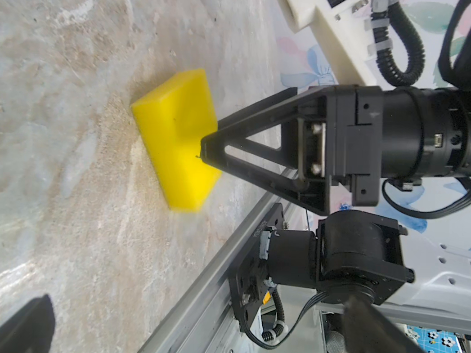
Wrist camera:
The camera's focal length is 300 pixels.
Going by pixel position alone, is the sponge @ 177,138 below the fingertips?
No.
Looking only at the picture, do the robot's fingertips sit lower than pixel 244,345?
No.
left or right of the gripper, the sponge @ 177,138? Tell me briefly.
My answer: left.
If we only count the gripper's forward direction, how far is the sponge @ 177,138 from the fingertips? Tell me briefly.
126 millimeters from the fingertips.
